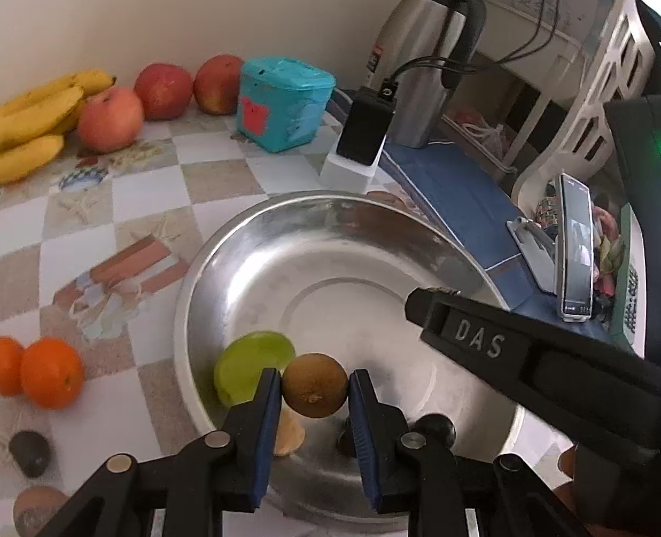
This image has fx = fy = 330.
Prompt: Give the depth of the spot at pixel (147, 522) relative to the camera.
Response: 0.053 meters.

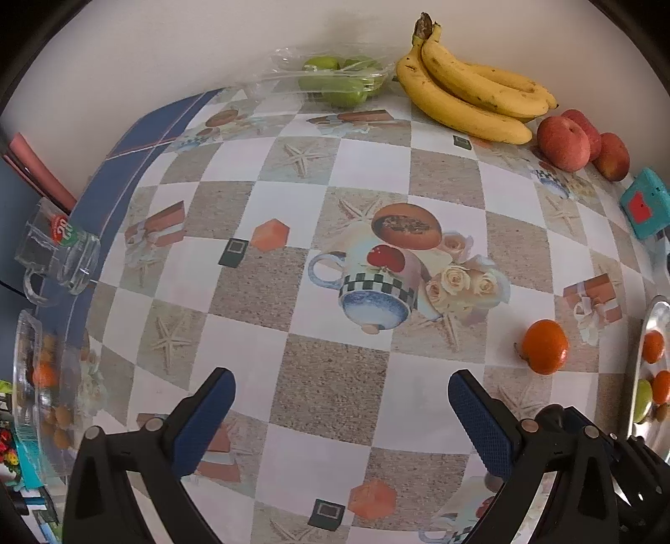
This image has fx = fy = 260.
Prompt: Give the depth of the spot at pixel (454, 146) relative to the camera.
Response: 0.207 meters.

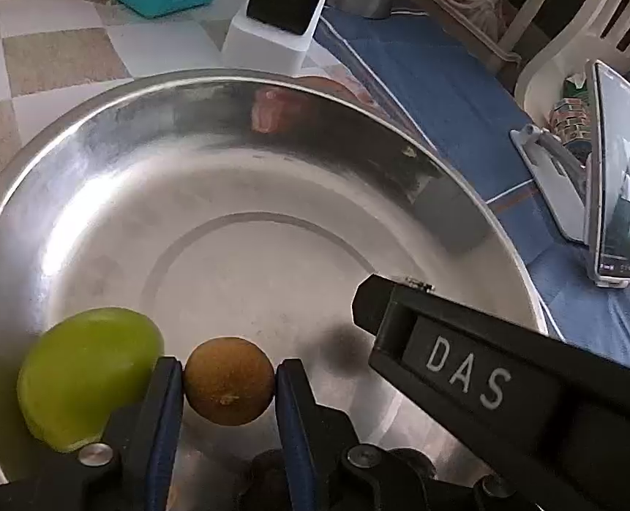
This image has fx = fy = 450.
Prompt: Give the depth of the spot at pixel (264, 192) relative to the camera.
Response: 0.207 meters.

